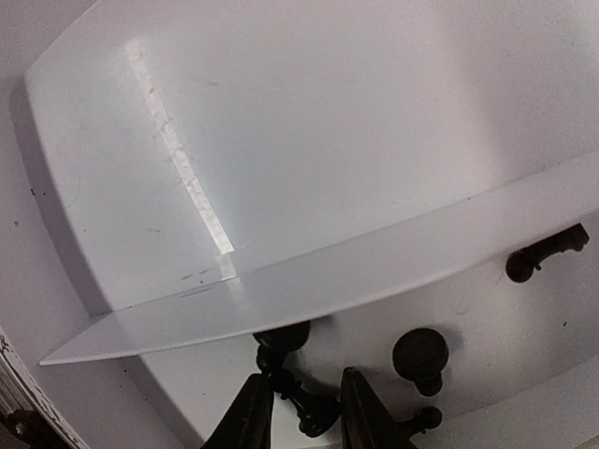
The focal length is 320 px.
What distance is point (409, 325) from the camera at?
8.4 cm

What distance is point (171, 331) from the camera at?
6.7 cm

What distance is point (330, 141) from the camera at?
7.4 cm

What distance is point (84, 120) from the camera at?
8.1 cm

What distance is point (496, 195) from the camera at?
6.7 cm

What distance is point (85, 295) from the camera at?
9.9 cm

